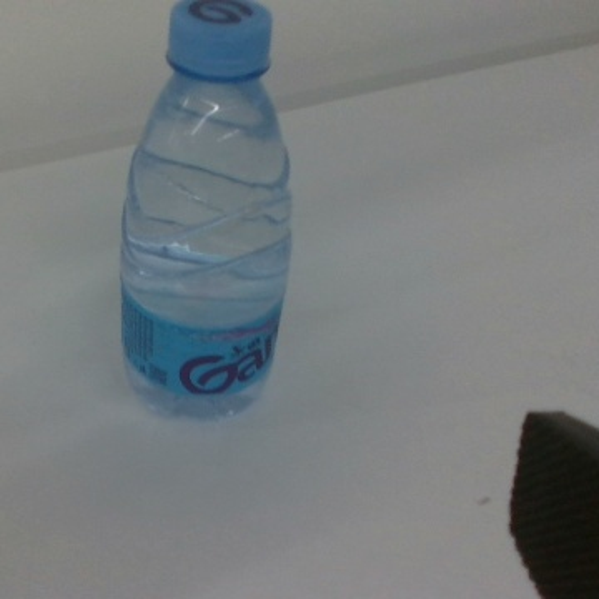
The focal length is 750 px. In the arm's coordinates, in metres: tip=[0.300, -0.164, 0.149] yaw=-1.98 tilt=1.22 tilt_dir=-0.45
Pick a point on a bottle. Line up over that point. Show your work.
Bottle: pixel (207, 205)
Where the gripper would land: below the image
Error right in the image ≈ 0.009 m
Error up in the image ≈ 0.146 m
Image right, in the arm's axes = (cos(yaw), sin(yaw)) = (cos(-1.98), sin(-1.98)) = (-0.398, -0.917)
Image up, in the arm's axes = (-sin(yaw), cos(yaw)) = (0.917, -0.398)
Move = error right · image right + error up · image up = 0.009 · (-0.398, -0.917) + 0.146 · (0.917, -0.398) = (0.130, -0.066) m
New position = tip + move = (0.300, -0.164) + (0.130, -0.066) = (0.430, -0.230) m
Distance to move = √(0.130² + (-0.066)²) = 0.146 m
Already lined up (within 0.02 m)? 0.146 ≥ 0.02, so no
